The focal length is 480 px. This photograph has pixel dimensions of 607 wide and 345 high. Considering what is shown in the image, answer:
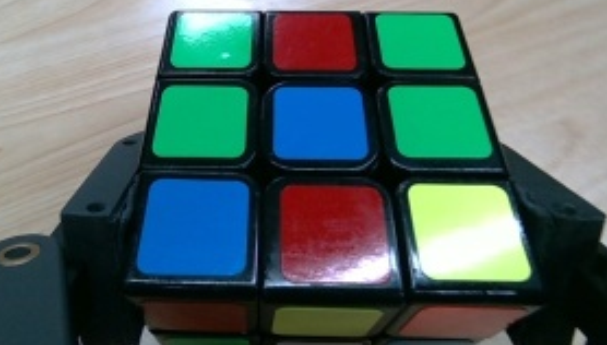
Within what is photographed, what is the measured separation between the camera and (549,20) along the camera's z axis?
176 mm

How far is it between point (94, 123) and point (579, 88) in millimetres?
155

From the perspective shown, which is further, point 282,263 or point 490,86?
point 490,86

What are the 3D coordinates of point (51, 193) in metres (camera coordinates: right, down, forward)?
(-0.073, 0.006, 0.130)

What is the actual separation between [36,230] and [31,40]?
0.260 feet

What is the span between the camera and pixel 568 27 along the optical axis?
6.86 inches

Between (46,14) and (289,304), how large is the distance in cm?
16.6

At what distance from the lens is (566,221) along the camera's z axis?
0.237 feet

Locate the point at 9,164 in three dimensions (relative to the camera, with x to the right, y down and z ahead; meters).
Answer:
(-0.089, -0.002, 0.135)

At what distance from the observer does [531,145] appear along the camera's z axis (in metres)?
0.15

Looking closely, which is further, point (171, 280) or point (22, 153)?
point (22, 153)

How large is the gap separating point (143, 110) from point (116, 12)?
51 mm

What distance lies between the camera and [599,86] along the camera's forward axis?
160 mm

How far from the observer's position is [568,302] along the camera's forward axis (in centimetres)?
7.7

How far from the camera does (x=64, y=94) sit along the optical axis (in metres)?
0.15

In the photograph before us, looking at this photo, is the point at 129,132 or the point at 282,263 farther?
the point at 129,132

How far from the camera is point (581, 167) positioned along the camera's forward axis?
0.470 feet
